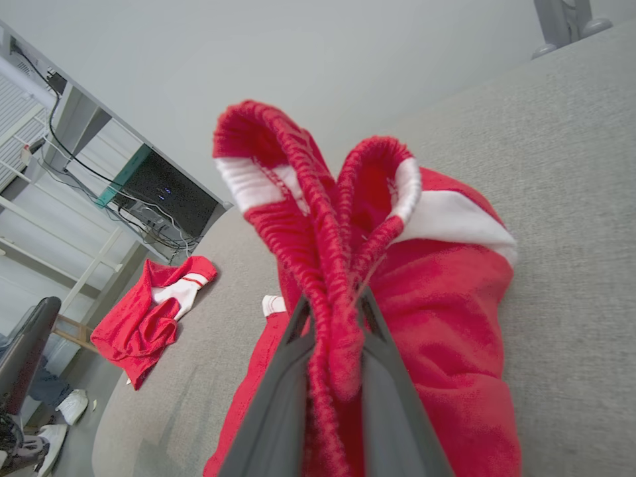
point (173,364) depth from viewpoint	39 centimeters.
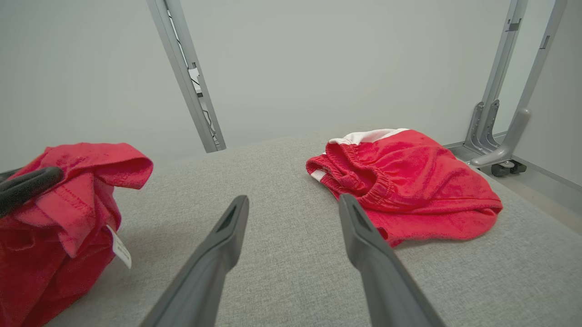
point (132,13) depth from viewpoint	51 centimeters.
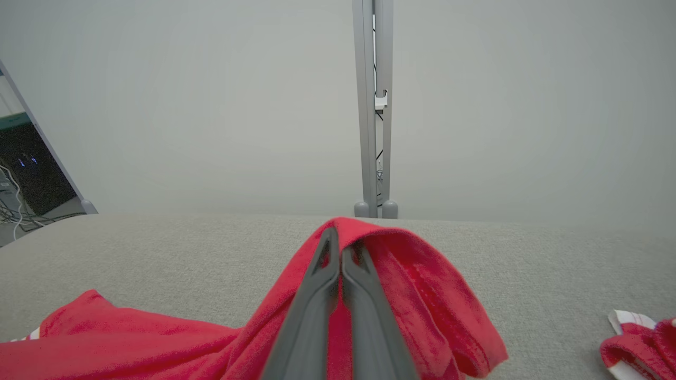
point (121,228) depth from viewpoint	43 centimeters.
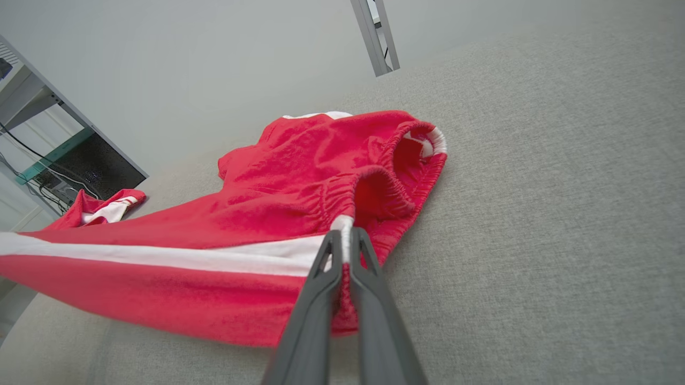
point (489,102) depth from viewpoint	25 centimeters.
